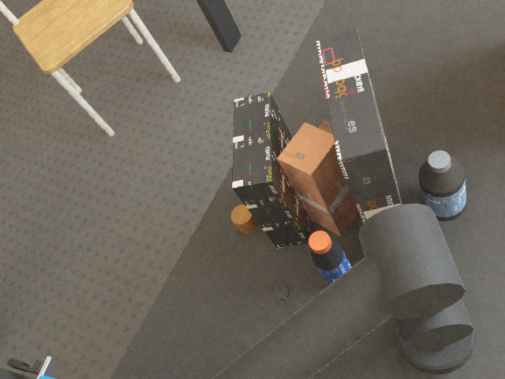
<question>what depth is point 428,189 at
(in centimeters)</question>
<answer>Approx. 85.0 cm</answer>
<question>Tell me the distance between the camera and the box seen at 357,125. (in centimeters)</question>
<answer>Approx. 69.4 cm</answer>
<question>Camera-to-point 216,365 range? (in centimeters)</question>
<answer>Approx. 92.6 cm</answer>
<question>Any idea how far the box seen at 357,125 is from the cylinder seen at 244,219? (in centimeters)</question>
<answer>Approx. 36.0 cm</answer>
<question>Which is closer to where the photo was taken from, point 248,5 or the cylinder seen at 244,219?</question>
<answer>The cylinder seen at 244,219</answer>
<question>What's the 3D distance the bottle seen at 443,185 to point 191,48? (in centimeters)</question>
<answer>Approx. 204.1 cm</answer>
